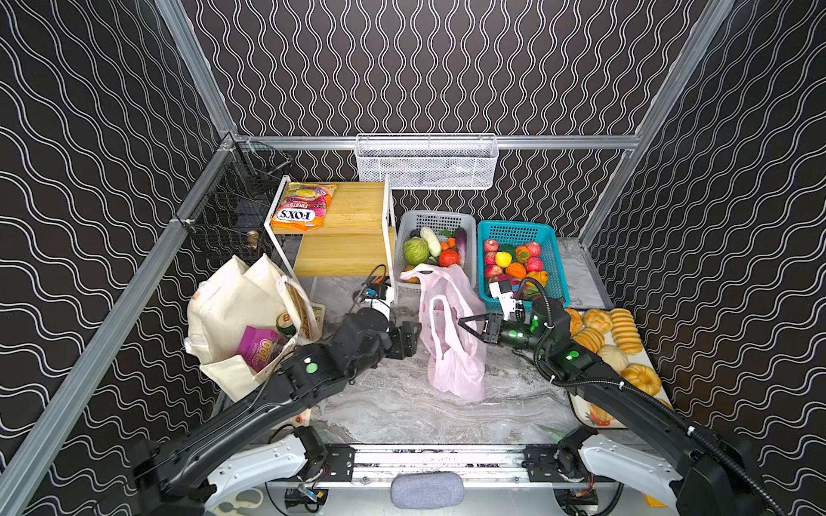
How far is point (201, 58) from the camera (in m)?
0.784
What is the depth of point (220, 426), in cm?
42.8
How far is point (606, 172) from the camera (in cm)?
104.7
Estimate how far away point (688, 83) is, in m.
0.801
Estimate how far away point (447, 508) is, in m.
0.696
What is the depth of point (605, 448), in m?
0.609
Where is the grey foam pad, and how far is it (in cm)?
(408, 489), 70.1 cm
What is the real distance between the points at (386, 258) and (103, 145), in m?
0.584
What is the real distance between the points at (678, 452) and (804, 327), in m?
0.340
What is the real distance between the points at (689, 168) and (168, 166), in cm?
122.1
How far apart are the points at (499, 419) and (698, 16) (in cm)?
105.8
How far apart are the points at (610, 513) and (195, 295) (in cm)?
104.4
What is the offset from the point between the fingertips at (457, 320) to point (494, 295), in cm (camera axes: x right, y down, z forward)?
7.9, -6.0, -2.5
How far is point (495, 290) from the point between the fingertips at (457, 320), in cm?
11.0
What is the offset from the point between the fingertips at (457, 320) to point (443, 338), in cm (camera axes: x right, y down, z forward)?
-4.4, 1.8, -11.3
